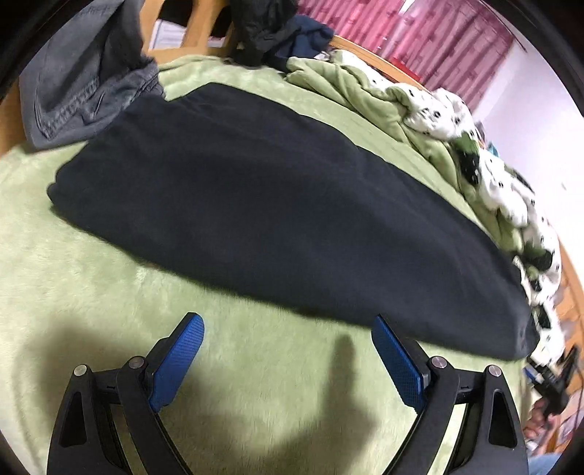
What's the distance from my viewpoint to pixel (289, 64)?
It's roughly 539mm from the lens.
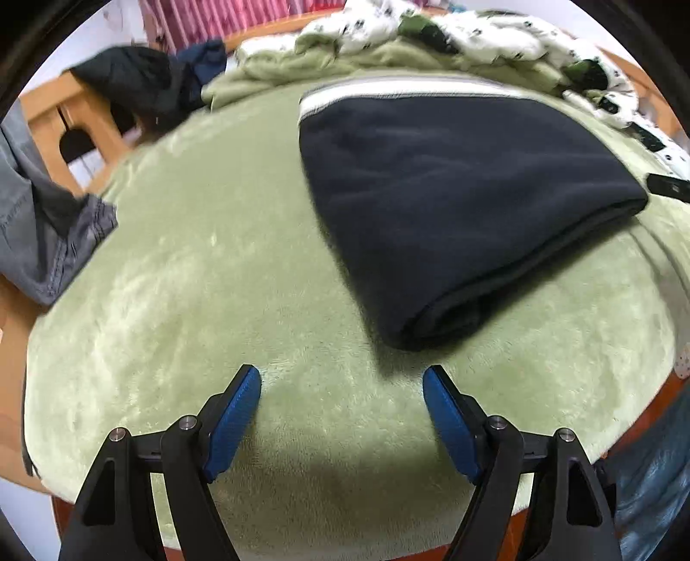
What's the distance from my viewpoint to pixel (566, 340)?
It's roughly 104mm from the lens.
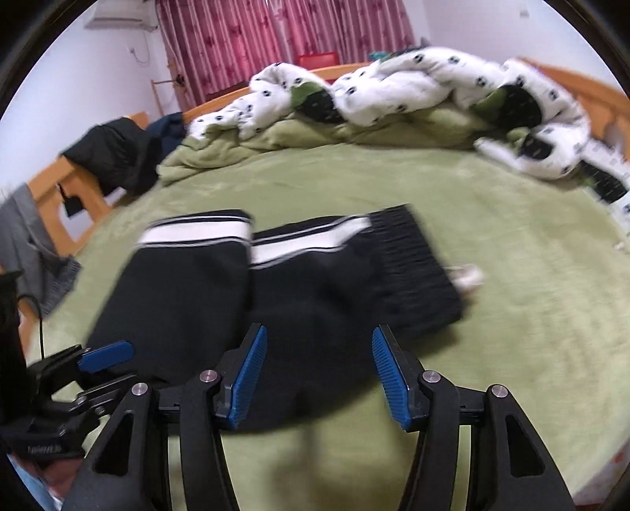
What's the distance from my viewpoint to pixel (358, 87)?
It's roughly 477mm from the lens.
